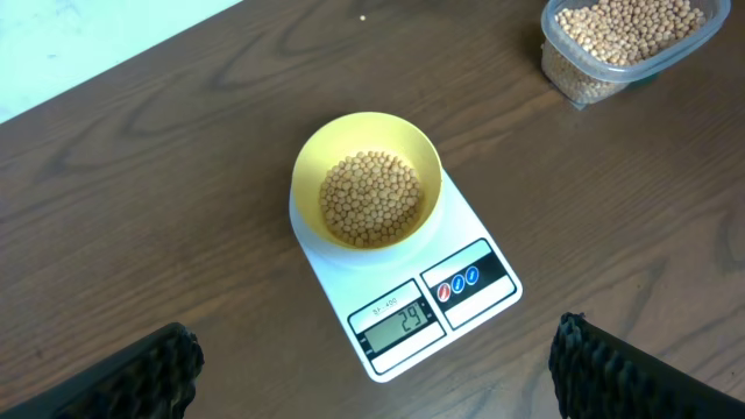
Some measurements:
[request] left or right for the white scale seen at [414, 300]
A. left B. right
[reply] B
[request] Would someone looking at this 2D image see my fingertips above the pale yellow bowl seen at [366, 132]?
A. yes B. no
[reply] B
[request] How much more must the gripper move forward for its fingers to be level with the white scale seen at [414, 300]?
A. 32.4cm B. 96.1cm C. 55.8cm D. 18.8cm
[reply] D
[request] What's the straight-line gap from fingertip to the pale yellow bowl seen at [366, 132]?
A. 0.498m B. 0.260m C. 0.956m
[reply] B
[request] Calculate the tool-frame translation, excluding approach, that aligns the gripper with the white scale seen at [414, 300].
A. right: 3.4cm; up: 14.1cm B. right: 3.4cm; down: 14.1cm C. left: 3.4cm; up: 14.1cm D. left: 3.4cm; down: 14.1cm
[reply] B
